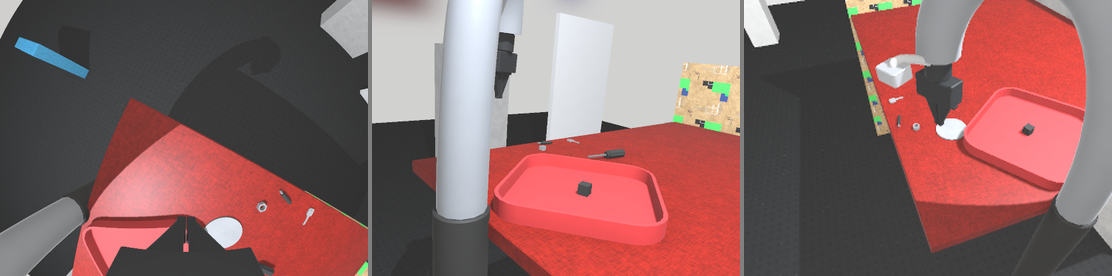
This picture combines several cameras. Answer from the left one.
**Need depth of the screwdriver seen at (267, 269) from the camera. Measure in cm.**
29.3 centimetres

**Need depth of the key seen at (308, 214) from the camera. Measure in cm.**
29.8 centimetres

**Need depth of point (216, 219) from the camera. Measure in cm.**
31.0 centimetres

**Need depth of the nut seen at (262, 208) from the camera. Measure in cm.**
30.3 centimetres

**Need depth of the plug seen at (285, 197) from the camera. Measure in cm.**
29.4 centimetres

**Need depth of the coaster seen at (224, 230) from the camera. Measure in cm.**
31.1 centimetres

